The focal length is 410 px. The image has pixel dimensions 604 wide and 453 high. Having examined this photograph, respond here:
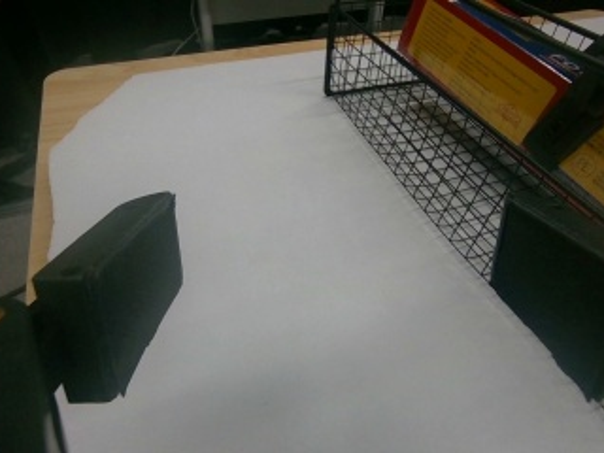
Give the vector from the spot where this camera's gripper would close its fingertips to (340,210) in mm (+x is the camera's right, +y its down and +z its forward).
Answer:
(17, -6, 154)

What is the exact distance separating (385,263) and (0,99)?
5.153 ft

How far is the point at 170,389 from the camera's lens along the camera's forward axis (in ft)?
0.58

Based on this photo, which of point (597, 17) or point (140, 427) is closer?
point (140, 427)

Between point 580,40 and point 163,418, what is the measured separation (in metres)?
0.60

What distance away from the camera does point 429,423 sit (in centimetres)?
16.9

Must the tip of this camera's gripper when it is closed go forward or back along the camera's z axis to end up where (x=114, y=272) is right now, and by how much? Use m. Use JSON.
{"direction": "back", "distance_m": 0.036}

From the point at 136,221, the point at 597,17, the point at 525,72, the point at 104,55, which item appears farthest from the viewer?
the point at 104,55

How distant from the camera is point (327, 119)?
0.34 metres

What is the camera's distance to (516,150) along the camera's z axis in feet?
0.59

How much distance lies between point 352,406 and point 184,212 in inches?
6.00

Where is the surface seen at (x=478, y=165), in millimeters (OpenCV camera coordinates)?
(132, -46, 303)

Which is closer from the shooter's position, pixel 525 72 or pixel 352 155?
pixel 525 72

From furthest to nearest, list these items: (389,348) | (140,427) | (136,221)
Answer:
(389,348) → (140,427) → (136,221)

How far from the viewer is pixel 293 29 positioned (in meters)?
2.10

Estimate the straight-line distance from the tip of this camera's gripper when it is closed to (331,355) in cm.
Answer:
10.5

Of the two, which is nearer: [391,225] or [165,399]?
[165,399]

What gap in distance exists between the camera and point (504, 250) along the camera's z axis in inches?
3.86

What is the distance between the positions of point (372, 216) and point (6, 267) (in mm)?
1170

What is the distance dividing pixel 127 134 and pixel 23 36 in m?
1.37

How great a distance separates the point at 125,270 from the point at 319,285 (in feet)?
0.49

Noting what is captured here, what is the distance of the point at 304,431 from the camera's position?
0.545 feet

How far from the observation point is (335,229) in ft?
0.82

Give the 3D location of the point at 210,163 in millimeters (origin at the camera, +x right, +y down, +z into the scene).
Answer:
(-65, -45, 293)

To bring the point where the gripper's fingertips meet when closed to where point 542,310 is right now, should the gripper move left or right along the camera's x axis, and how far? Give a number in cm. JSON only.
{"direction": "right", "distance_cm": 4.5}

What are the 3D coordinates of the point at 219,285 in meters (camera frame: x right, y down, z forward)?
(-0.043, 0.031, 0.217)

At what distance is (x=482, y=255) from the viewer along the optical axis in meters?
0.24
